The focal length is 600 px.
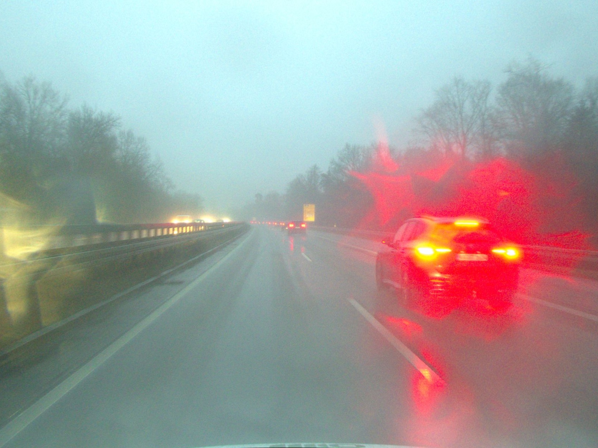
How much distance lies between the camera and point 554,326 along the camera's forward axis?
8884mm

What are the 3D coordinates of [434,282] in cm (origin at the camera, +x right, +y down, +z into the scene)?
(203, 84, 908)

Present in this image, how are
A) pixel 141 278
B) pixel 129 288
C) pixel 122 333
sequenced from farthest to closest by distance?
pixel 141 278 > pixel 129 288 > pixel 122 333

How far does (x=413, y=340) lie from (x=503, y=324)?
80.7 inches

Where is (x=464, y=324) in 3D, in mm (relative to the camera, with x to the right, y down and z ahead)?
(2420, 1409, 8927)

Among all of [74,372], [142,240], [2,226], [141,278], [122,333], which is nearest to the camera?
[74,372]

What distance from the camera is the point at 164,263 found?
18680 mm

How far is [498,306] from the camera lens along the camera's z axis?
895cm

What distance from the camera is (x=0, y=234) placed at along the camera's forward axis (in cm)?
830

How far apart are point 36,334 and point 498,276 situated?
6439 mm

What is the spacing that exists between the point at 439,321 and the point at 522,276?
1.37 m

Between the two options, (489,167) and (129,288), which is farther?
(129,288)

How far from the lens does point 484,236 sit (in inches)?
356

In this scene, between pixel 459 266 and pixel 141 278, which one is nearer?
pixel 459 266

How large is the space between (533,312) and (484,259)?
1.01 meters

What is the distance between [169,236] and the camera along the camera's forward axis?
79.8 feet

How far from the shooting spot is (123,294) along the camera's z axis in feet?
38.9

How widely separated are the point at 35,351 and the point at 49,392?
174 cm

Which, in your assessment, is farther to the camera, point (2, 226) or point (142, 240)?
point (142, 240)

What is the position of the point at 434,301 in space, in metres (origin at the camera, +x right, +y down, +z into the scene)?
(2.03, 1.09, 9.05)

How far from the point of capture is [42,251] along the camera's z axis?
35.1 ft

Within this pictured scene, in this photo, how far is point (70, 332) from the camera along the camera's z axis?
27.1 ft

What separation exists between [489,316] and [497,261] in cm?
80
